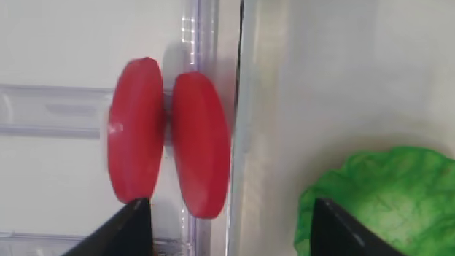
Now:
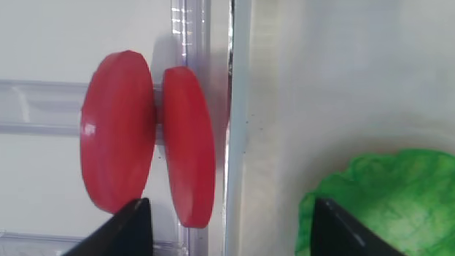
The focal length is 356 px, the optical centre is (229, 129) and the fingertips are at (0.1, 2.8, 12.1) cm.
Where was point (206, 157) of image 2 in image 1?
[222, 153]
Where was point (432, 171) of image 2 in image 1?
[419, 166]
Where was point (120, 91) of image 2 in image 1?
[142, 94]
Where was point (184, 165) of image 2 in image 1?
[199, 162]
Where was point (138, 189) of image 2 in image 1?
[150, 185]
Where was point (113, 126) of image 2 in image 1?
[135, 125]
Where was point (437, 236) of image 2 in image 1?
[423, 226]
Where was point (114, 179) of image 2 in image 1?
[135, 173]
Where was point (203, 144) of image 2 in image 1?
[220, 140]
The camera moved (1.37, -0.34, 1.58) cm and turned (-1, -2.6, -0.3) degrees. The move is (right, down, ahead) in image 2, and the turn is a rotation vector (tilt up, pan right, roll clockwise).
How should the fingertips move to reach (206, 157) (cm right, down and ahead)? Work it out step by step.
Same point in image 1: (222, 153)
Lens distortion: small
With the camera's turn undone = (222, 153) rotated by (1, 2.6, 0.3) degrees = (238, 147)
Shift in x = 238 - 206 = 32 px
Pixels from centre = 238 - 229 = 9 px
Depth = (focal length × move right - pixels from centre × move ahead) / shift = (356 × 1.37 - 9 × 1.58) / 32 = (487.72 - 14.22) / 32 = 473.5 / 32 = 14.8 cm
Right of the camera = (x - centre x) × depth / focal length = (206 - 229) × 14.8 / 356 = -1.0 cm
Down from the camera = (y - centre y) × depth / focal length = (157 - 129) × 14.8 / 356 = 1.2 cm
From the fingertips = (right, down, depth) - fingertips = (-1.0, 1.2, 14.8) - (0.1, 2.8, 12.1) = (-1.1, -1.6, 2.7) cm
Between the fingers? no
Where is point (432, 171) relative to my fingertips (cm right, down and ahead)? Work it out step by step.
Same point in image 1: (419, 166)
Lens distortion: small
With the camera's turn undone = (419, 166) rotated by (1, 2.6, 0.3) degrees = (440, 162)
Shift in y = 162 - 171 = -9 px, too small to triangulate
Depth by eye ≈ 20.2 cm
Right of the camera = (x - centre x) × depth / focal length = (432 - 229) × 20.2 / 356 = 11.5 cm
Down from the camera = (y - centre y) × depth / focal length = (171 - 129) × 20.2 / 356 = 2.4 cm
From the fingertips = (right, down, depth) - fingertips = (11.5, 2.4, 20.2) - (0.1, 2.8, 12.1) = (11.4, -0.4, 8.1) cm
Between the fingers? no
